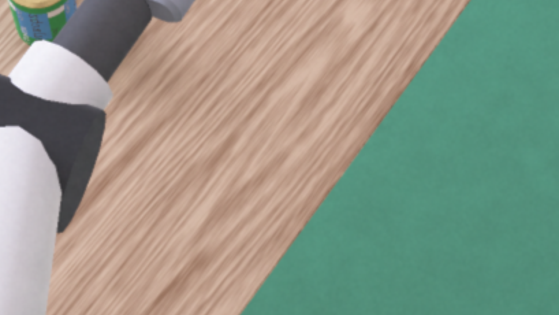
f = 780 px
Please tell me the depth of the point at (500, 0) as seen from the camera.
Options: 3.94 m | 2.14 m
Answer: 2.14 m
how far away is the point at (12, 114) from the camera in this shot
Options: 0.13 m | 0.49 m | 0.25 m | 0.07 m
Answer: 0.49 m
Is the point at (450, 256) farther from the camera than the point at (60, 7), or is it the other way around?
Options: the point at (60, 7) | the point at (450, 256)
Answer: the point at (450, 256)
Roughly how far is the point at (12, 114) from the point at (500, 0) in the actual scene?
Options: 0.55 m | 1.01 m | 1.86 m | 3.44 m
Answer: 1.86 m
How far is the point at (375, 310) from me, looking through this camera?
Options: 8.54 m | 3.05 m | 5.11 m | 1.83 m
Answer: 1.83 m
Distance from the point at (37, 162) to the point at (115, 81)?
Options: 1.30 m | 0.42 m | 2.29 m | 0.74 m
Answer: 0.42 m
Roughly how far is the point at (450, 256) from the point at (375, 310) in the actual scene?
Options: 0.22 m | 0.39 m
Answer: 0.22 m
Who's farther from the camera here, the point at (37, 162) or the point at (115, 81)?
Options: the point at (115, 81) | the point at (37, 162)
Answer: the point at (115, 81)
